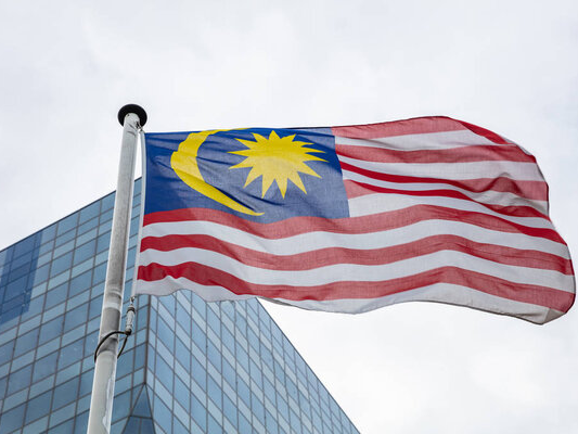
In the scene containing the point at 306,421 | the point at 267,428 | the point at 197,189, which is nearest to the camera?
the point at 197,189

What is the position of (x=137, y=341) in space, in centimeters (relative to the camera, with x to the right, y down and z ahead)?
(-707, 578, 3835)

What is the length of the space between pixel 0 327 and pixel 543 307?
41.5 m

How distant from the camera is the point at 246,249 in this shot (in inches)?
510

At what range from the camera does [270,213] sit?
44.4 ft

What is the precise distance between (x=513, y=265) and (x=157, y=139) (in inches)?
247

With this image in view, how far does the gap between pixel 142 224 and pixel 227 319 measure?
126 ft

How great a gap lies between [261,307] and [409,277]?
45.8m

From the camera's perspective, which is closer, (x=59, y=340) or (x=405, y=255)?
(x=405, y=255)

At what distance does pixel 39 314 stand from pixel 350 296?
3723cm

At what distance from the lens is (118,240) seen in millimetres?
10485

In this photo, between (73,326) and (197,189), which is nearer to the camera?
(197,189)

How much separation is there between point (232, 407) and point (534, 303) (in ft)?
109

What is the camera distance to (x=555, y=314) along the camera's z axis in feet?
43.5

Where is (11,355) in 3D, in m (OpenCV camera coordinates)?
(-15.37, 7.65, 45.61)

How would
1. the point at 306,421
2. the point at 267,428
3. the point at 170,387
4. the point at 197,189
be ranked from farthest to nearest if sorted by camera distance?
the point at 306,421 > the point at 267,428 > the point at 170,387 > the point at 197,189

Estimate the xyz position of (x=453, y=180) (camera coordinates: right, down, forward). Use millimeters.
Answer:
(2889, -637, 14463)

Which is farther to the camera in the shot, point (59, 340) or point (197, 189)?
point (59, 340)

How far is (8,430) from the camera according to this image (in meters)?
40.9

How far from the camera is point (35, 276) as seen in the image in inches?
1969

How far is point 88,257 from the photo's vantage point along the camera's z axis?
156 feet

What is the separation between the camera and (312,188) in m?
14.2

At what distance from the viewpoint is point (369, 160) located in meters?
14.8
